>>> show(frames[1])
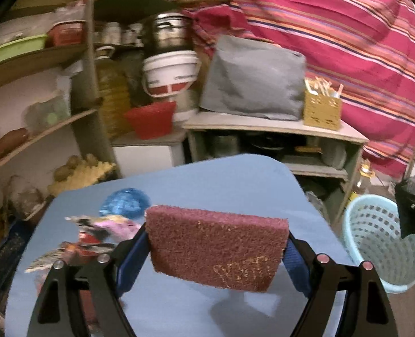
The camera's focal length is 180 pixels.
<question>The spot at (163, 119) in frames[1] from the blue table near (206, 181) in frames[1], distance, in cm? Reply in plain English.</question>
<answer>Roughly 36.9 cm.</answer>
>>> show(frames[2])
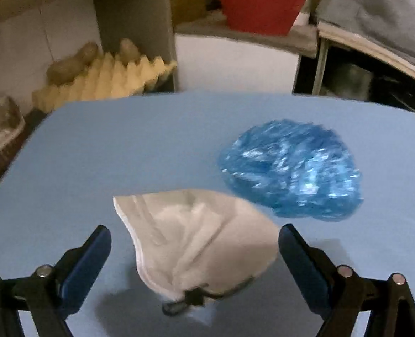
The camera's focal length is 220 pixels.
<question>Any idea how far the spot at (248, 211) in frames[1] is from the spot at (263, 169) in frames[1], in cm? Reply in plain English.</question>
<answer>Just about 15.9 cm.</answer>
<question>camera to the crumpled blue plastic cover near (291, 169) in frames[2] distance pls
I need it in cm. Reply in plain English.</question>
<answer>14.7 cm, roughly.</answer>
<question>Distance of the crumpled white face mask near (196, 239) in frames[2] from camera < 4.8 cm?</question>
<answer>Nope</answer>
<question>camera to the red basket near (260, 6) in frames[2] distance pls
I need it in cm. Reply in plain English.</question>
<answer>Maybe 35.6 cm.</answer>
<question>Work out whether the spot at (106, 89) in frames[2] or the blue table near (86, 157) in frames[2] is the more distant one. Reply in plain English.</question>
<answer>That would be the spot at (106, 89) in frames[2].</answer>
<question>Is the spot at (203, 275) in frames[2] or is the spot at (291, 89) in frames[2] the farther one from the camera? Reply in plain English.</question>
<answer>The spot at (291, 89) in frames[2], by depth.</answer>
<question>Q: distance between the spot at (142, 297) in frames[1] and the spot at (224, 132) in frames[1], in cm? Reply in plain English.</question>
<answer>I'd say 72.1 cm.</answer>
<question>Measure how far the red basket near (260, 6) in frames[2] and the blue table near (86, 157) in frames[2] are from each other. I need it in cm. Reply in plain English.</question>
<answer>My estimate is 43.4 cm.</answer>
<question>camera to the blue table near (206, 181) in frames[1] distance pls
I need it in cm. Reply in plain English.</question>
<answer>That's 42.5 cm.</answer>
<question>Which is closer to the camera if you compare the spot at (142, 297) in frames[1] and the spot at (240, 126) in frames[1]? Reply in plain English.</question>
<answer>It's the spot at (142, 297) in frames[1].</answer>
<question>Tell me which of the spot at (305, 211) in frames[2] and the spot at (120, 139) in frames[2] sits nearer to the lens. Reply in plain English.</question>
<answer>The spot at (305, 211) in frames[2], it seems.</answer>
